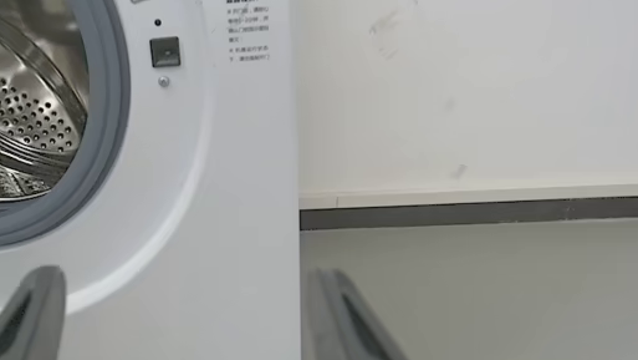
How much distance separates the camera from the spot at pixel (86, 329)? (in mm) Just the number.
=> 551
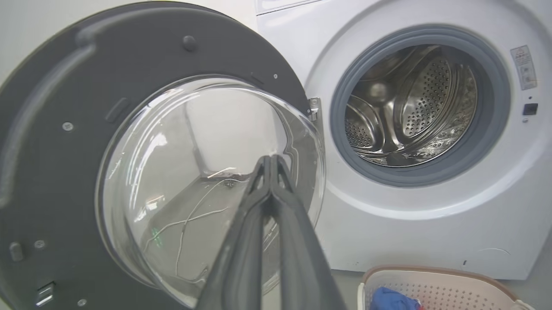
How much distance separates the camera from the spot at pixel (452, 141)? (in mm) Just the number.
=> 471
